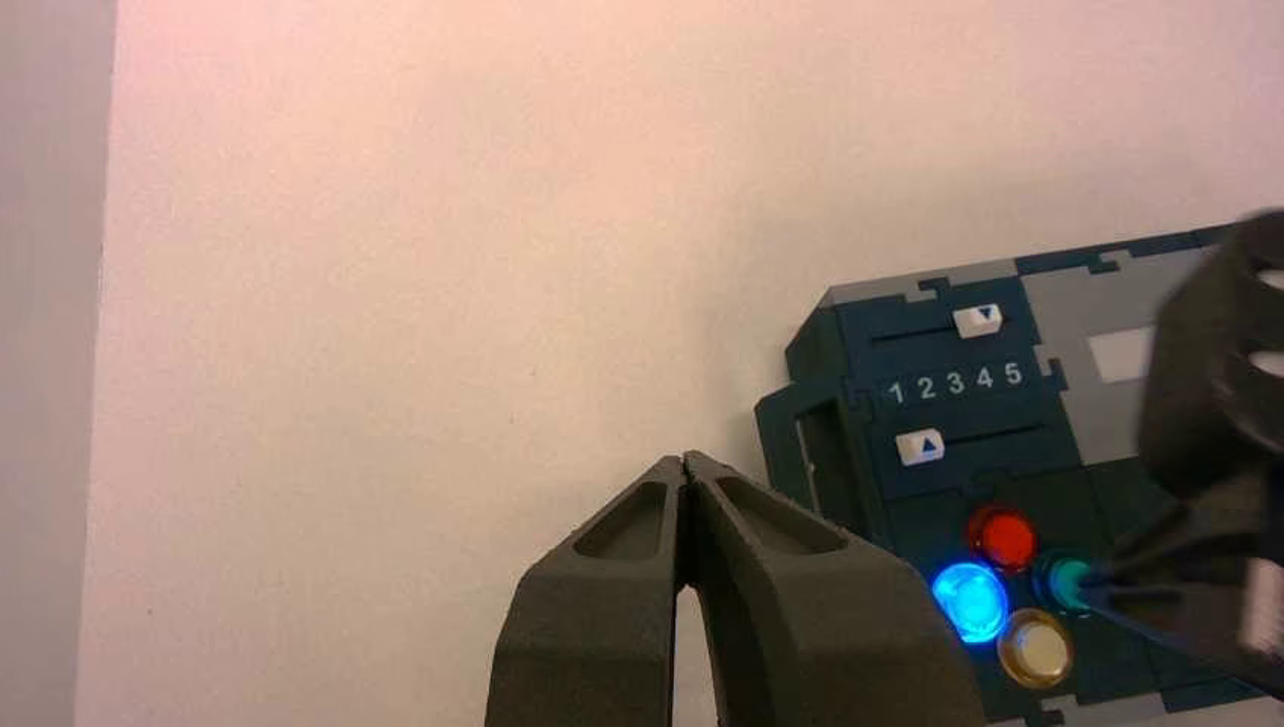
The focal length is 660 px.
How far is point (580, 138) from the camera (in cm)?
45.5
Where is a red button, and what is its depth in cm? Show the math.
Position in the image: (1001, 533)
Edges: (971, 539), (1034, 539)
Apparent span = 1034 - 971 = 63 px
Physical span ≈ 2.7 cm
Depth = focal length × physical span / apparent span = 660 × 2.7 / 63 = 28.3 cm
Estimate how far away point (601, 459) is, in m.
0.40
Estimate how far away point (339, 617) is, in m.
0.38
